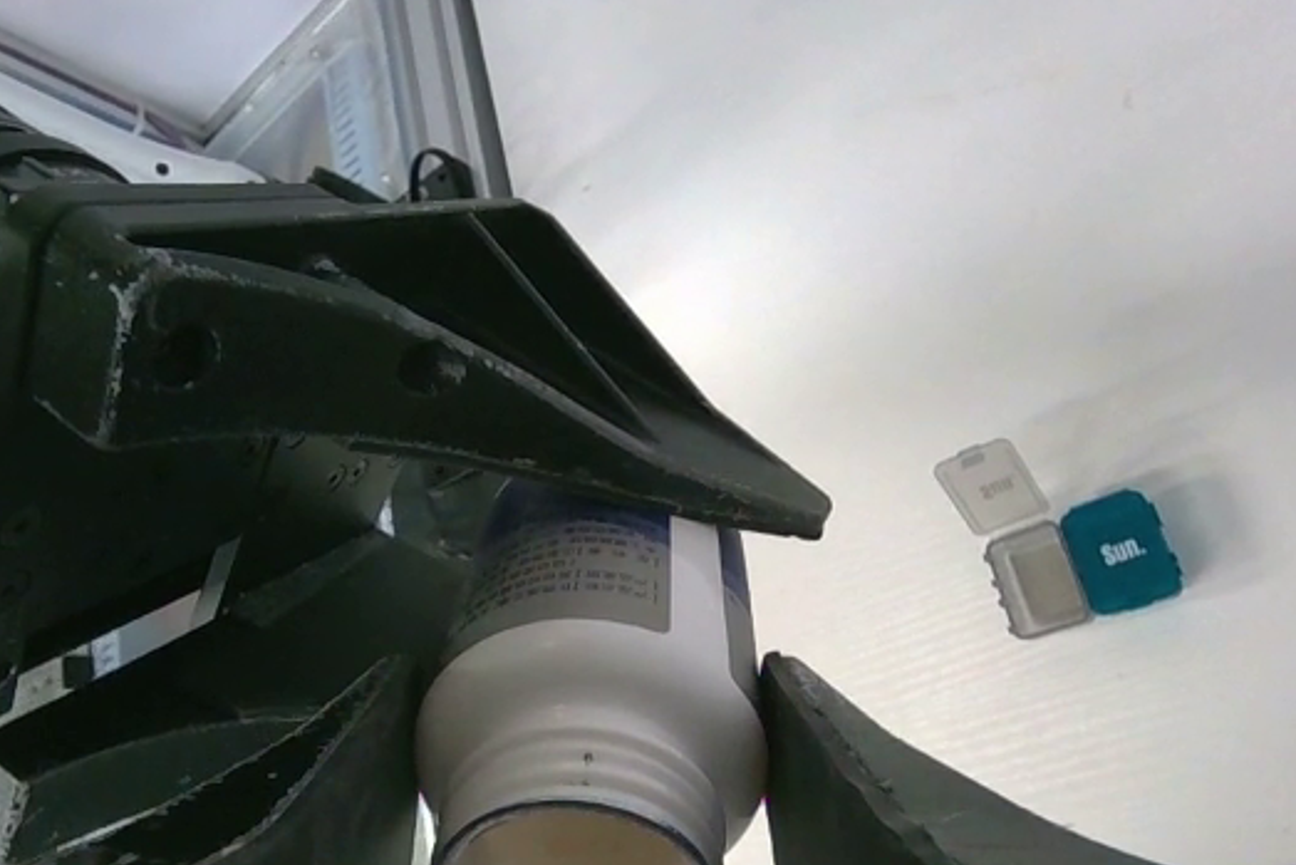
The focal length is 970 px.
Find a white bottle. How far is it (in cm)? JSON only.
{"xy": [588, 732], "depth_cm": 11.6}
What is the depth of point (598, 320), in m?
0.180
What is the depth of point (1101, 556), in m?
0.334
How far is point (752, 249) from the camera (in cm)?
46.3
